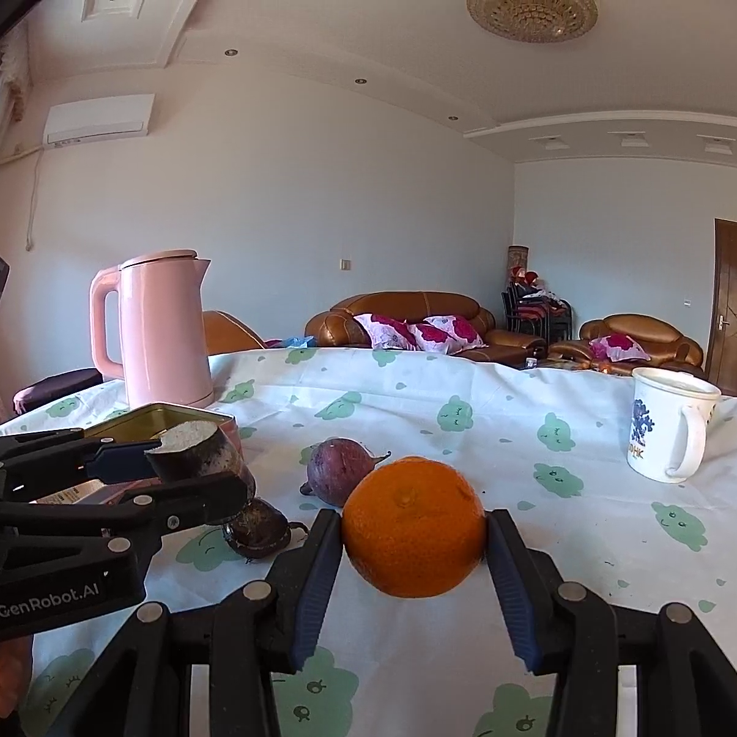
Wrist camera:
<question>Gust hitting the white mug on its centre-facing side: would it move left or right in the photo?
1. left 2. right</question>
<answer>2.</answer>
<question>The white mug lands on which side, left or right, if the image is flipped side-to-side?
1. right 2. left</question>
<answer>2.</answer>
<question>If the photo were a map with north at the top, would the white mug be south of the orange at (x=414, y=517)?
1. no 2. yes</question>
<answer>1.</answer>
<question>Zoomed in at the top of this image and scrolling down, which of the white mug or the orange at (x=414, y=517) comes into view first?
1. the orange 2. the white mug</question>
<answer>2.</answer>
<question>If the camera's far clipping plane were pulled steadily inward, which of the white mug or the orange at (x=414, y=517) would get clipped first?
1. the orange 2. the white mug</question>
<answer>2.</answer>
